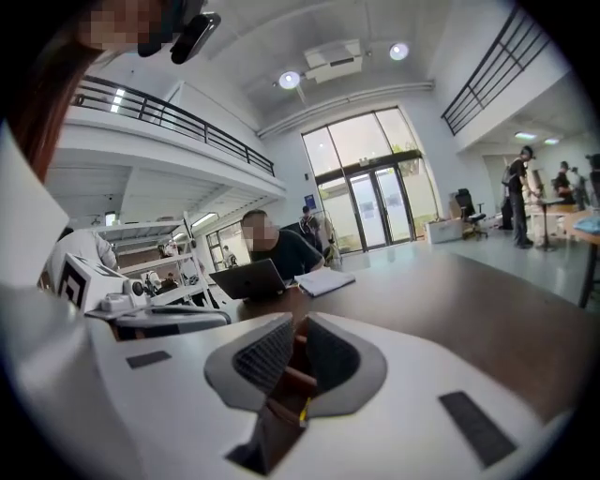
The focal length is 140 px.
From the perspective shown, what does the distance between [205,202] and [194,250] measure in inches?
79.96

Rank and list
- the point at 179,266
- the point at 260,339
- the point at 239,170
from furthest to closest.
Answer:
the point at 239,170 > the point at 179,266 > the point at 260,339

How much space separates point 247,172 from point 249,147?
1002 millimetres

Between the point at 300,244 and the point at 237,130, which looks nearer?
the point at 300,244

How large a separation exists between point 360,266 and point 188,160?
11.223ft

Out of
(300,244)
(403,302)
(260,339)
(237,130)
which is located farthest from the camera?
(237,130)

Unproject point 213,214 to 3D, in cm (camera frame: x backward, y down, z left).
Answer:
(-331.0, -68.8, 229.5)

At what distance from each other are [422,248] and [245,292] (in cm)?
351.6

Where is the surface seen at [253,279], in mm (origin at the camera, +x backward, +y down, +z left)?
(-569, 166, 202)

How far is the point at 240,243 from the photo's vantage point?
16.180 feet

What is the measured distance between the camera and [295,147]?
3746mm

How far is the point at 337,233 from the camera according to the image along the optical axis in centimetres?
403.9

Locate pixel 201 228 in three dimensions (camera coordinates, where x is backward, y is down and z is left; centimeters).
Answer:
(-496.4, -49.3, 401.2)

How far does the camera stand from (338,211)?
12.923 feet

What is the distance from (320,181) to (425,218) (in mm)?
3159

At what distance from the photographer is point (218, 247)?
513.2 centimetres

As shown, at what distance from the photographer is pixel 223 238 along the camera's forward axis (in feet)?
16.755

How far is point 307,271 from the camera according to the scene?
3.447ft

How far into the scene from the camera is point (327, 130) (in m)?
3.639

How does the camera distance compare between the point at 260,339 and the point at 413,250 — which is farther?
the point at 413,250

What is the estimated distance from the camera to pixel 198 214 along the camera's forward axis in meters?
3.347

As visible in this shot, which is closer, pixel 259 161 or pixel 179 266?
pixel 179 266

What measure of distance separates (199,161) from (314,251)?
206.7 cm
